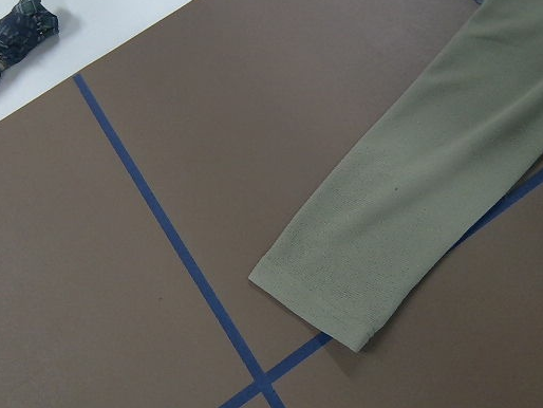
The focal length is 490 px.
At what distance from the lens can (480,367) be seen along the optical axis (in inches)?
15.42

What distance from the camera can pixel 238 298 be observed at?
1.456 ft

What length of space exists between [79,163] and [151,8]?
315mm

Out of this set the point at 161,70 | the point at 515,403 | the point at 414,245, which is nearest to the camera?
the point at 515,403

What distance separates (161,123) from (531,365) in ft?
1.349

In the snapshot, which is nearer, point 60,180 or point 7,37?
point 60,180

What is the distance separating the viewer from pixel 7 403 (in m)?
0.444

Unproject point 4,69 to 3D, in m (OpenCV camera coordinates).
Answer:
(-0.383, -0.194, 0.708)

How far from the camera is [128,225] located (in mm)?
488

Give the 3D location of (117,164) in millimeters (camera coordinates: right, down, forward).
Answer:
(-160, -41, 514)

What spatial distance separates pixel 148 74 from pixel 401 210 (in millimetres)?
315

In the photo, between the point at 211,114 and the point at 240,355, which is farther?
the point at 211,114

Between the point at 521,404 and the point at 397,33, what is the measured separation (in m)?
0.368

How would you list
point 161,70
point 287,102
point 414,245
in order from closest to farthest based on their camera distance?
point 414,245 < point 287,102 < point 161,70

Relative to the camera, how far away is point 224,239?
466 millimetres

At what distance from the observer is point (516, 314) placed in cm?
40.1

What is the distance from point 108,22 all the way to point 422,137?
50.4 cm

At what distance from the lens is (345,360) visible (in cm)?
41.0

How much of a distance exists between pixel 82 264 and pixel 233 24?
306 millimetres

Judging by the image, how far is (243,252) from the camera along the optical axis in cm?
45.8

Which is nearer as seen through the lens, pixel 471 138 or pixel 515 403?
pixel 515 403

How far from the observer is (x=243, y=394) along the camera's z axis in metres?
0.414

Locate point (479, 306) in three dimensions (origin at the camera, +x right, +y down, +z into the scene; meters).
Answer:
(0.173, 0.085, 0.408)
